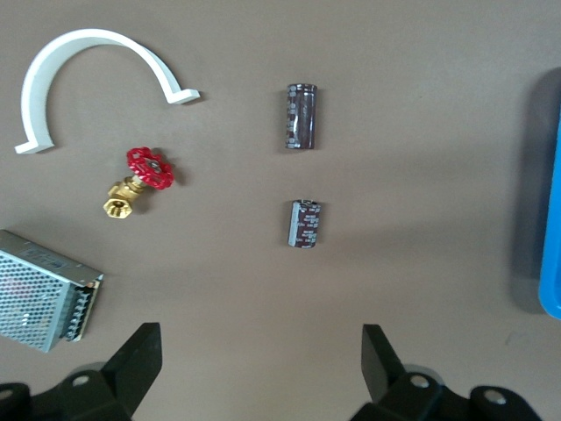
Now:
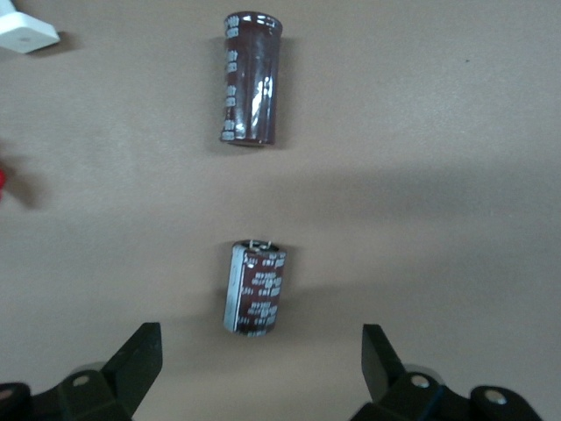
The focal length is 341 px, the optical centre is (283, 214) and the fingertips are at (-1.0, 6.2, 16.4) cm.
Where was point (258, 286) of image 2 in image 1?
[306, 222]
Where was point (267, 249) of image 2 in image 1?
[311, 203]
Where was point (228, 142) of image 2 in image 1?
[289, 148]
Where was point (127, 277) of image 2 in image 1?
[234, 220]
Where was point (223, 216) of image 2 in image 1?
[286, 187]
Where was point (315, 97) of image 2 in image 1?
[335, 120]
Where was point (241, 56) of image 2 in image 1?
[297, 106]
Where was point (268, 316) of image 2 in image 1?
[312, 237]
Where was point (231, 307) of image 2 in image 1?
[293, 233]
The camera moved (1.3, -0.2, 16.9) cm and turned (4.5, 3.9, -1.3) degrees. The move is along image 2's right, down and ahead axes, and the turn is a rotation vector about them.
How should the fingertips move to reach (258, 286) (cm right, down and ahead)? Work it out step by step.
In image 1: (306, 222)
Lens distortion: small
With the camera's turn undone = (306, 222) rotated by (-4.5, -3.9, 1.3) degrees = (282, 249)
Parallax in y = 249 - 286 = -37 px
Pixels from centre = 249 - 214 = 35 px
Depth = (focal length * move down - pixels from centre * move ahead) / parallax = (341 * (-0.2) - 35 * 16.9) / (-37) = (-68.2 - 591.5) / (-37) = -659.7 / (-37) = 17.8 cm
Right of the camera = (x - centre x) * depth / focal length = (258 - 283) * 17.8 / 341 = -1.3 cm
Down from the camera = (y - centre y) * depth / focal length = (286 - 214) * 17.8 / 341 = 3.8 cm
From the fingertips = (right, down, depth) - fingertips = (-1.3, 3.8, 17.8) - (-1.0, 6.2, 16.4) = (-0.3, -2.4, 1.4) cm
Between the fingers? no
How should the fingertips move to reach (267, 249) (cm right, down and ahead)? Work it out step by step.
In image 1: (311, 203)
Lens distortion: small, but the point shifts too little to triangulate reliably
Depth by eye: about 18.9 cm
Right of the camera = (x - centre x) * depth / focal length = (267 - 283) * 18.9 / 341 = -0.9 cm
Down from the camera = (y - centre y) * depth / focal length = (249 - 214) * 18.9 / 341 = 1.9 cm
From the fingertips = (right, down, depth) - fingertips = (-0.9, 1.9, 18.9) - (-1.0, 6.2, 16.4) = (0.1, -4.3, 2.5) cm
Between the fingers? no
